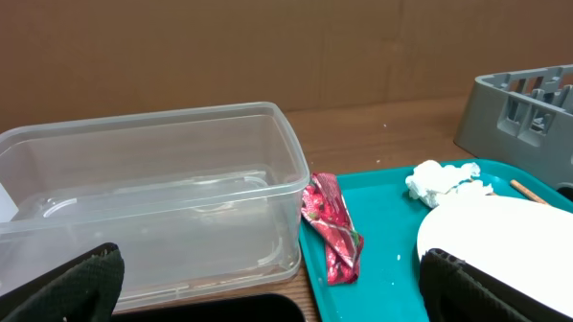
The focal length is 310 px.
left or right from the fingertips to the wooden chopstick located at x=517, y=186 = right
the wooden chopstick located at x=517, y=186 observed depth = 38 centimetres
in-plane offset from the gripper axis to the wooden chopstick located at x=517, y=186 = right: 30 centimetres, then down: 13 centimetres
